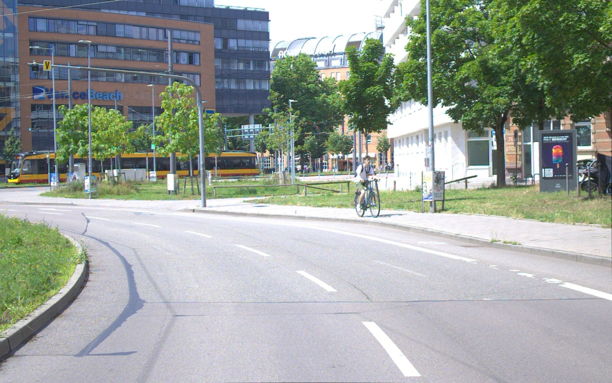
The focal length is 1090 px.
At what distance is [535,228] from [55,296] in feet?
51.0

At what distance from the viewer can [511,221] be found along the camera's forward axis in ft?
93.3

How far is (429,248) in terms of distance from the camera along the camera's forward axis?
22.9 meters

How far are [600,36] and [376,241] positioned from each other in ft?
32.6

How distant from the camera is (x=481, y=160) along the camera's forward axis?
71932 mm

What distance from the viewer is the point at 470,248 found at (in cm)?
2309

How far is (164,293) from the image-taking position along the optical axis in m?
14.3

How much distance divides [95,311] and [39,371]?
386 centimetres

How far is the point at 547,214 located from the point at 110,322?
66.7 ft

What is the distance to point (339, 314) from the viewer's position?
40.0 ft

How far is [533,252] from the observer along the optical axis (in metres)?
21.3

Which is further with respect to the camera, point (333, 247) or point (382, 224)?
point (382, 224)

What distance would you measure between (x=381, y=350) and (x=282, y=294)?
188 inches

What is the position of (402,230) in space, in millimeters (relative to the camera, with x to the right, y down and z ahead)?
(2596, 1128, 28763)

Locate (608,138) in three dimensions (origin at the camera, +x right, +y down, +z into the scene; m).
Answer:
(17.67, -2.85, 63.36)

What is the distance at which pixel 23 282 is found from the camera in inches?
537

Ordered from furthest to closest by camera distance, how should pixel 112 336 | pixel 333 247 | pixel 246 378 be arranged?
pixel 333 247 → pixel 112 336 → pixel 246 378

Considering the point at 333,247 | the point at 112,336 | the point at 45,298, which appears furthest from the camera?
the point at 333,247

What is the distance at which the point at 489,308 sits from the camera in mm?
12891

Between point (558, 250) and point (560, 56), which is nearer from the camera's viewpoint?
point (558, 250)

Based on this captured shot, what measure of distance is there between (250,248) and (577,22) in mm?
11963

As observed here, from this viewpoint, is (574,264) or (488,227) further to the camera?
(488,227)

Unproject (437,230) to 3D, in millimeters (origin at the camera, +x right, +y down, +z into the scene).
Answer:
(3255, 1050, 26660)
